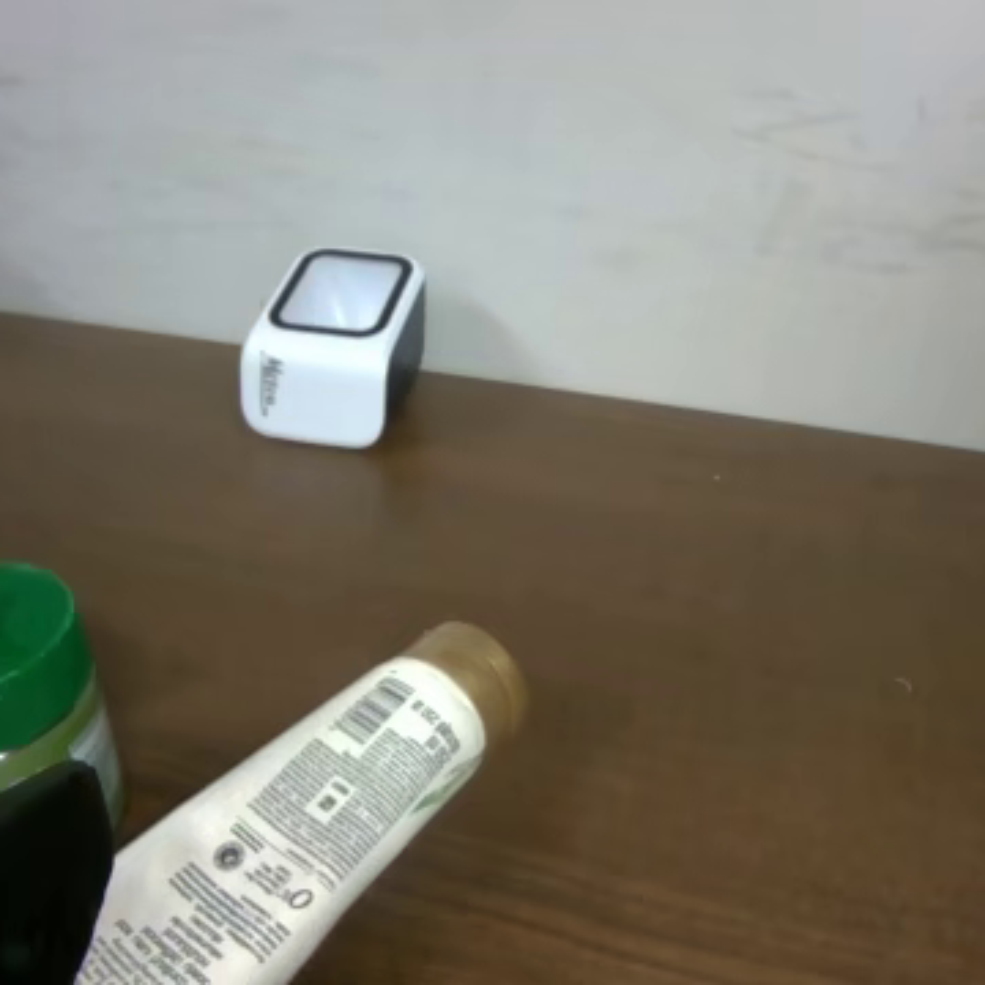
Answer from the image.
After a top-bottom mirror of this image, would the tube sit in the left or right half? Answer: left
Which way should the gripper drift, left or right, to steer clear of the tube? Answer: right
